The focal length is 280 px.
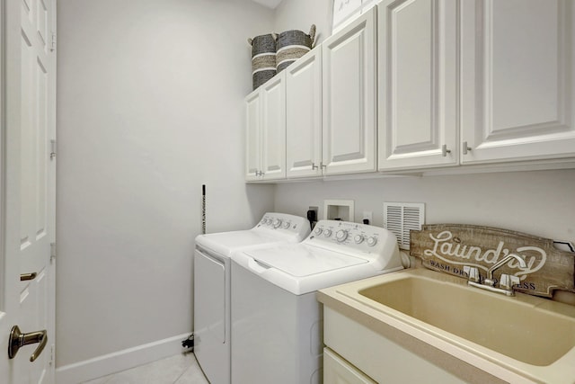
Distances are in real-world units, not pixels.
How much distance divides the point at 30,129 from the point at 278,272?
4.23ft

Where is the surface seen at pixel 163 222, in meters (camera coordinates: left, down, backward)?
(0.96, 0.23, -2.17)

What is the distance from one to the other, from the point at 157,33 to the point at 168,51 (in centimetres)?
14

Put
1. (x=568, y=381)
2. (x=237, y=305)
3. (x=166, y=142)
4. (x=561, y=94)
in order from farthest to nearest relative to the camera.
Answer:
(x=166, y=142) > (x=237, y=305) > (x=561, y=94) > (x=568, y=381)

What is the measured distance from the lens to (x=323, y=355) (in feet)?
3.53

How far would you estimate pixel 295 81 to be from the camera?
5.89ft

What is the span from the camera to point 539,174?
1039 millimetres

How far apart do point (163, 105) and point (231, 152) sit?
0.62 metres

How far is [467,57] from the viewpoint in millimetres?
932

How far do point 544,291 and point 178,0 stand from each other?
2.81 meters

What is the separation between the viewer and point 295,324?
3.46 ft

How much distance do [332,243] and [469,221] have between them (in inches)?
27.2

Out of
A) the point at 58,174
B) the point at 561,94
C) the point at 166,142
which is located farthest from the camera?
the point at 166,142

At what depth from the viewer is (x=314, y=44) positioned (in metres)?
2.13

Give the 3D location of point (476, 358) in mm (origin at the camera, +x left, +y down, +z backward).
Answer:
(-441, 387, -659)

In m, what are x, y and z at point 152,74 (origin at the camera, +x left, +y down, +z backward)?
(1.01, -0.88, -2.12)

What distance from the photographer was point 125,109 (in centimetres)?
204

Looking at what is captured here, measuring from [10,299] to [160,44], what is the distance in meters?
2.07

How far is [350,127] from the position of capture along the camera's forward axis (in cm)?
139

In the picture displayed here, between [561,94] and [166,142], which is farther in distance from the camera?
[166,142]

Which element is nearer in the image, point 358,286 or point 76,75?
point 358,286

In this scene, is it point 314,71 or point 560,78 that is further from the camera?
point 314,71

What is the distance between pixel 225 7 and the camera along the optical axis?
2396 millimetres
